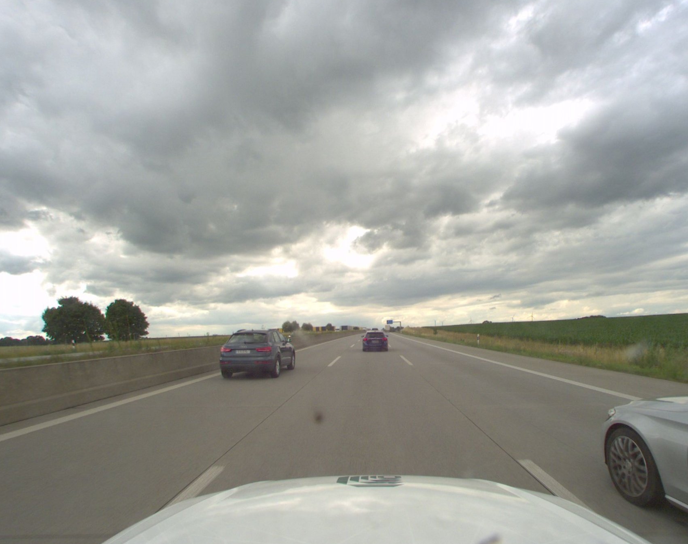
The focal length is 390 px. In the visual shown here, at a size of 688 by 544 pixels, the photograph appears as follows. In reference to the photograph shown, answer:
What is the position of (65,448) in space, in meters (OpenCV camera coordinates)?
(-3.59, 2.27, 5.05)

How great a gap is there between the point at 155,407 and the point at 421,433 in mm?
5443

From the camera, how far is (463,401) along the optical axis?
7.65 meters

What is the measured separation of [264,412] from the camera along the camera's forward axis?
717 centimetres

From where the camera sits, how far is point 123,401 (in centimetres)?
870

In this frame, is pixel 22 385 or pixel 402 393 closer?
pixel 22 385

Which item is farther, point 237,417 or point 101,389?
point 101,389

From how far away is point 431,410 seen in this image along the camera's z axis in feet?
22.5

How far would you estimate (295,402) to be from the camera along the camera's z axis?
320 inches

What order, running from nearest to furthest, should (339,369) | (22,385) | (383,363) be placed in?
(22,385) < (339,369) < (383,363)

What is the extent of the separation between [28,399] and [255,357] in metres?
4.56

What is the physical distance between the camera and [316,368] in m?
15.2

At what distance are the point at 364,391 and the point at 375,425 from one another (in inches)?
135

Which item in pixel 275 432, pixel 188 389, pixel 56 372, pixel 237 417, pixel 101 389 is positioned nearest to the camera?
pixel 275 432

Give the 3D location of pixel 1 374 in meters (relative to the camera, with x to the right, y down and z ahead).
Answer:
(-5.80, 1.75, 6.86)

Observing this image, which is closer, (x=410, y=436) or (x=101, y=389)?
(x=410, y=436)

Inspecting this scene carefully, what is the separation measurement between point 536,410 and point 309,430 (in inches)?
164

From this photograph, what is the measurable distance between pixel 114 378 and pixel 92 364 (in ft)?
2.51

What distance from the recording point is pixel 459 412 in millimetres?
6713

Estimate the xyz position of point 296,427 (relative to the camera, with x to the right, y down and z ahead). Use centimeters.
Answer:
(-72, 239, 593)

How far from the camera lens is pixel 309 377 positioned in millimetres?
12258

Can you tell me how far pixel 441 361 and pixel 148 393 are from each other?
491 inches

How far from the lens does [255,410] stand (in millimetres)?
7327
